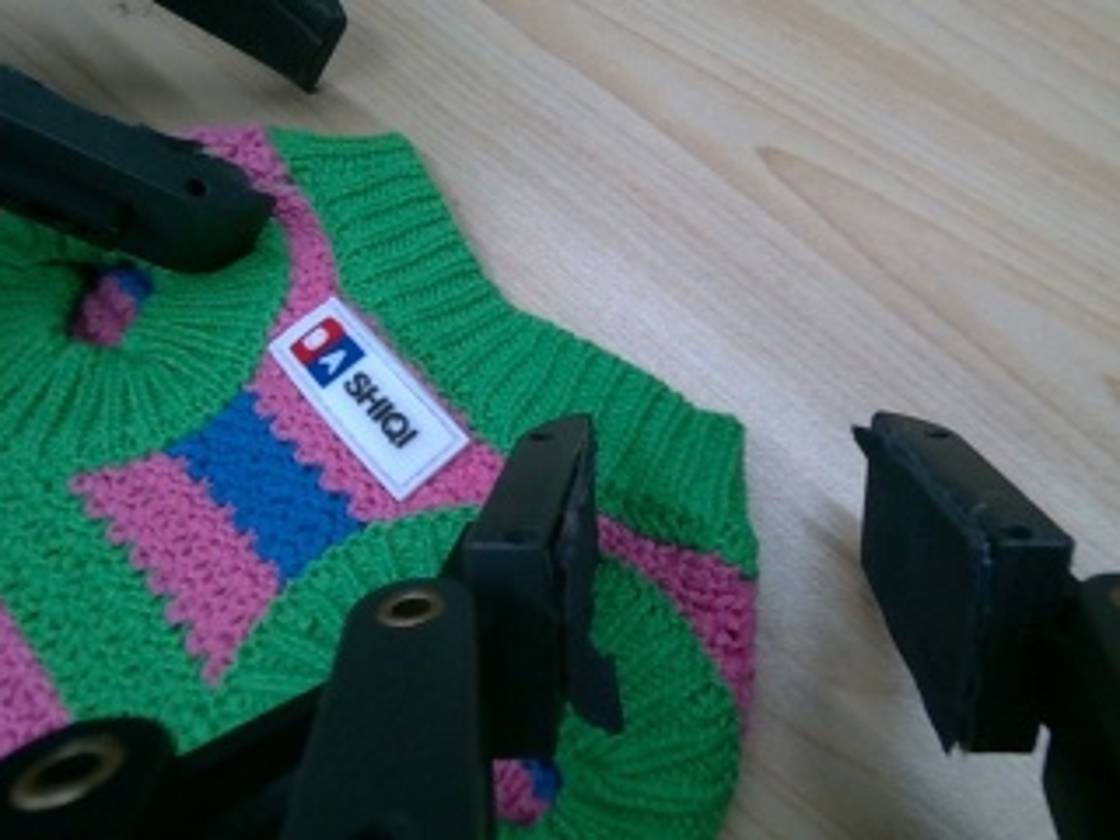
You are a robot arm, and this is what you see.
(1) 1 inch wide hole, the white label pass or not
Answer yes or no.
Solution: yes
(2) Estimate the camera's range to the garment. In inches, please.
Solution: 4.5
